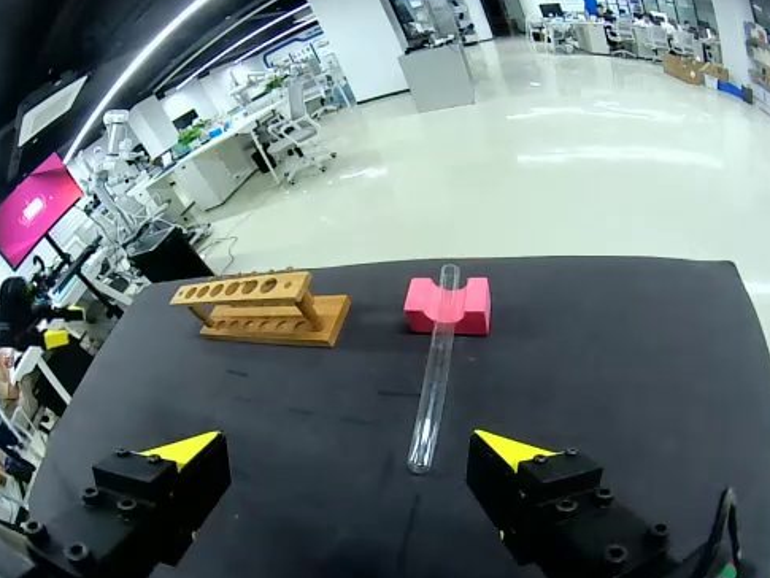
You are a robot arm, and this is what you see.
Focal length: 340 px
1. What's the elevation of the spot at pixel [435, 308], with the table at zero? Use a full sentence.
Measured up from the table, the spot at pixel [435, 308] is at 0.026 meters.
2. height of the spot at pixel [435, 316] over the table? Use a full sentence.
Relative to the table, the height of the spot at pixel [435, 316] is 0.022 meters.
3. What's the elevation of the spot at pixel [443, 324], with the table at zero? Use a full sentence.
The spot at pixel [443, 324] is 0.017 meters above the table.
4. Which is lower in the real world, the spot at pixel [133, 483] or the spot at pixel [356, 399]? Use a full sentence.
The one that's lower is the spot at pixel [356, 399].
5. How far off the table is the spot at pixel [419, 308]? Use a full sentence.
The spot at pixel [419, 308] is 0.034 meters above the table.
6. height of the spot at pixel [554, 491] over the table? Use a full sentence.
Measured up from the table, the spot at pixel [554, 491] is at 0.185 meters.
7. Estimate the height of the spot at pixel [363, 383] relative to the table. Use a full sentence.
The spot at pixel [363, 383] is 0.000 meters above the table.
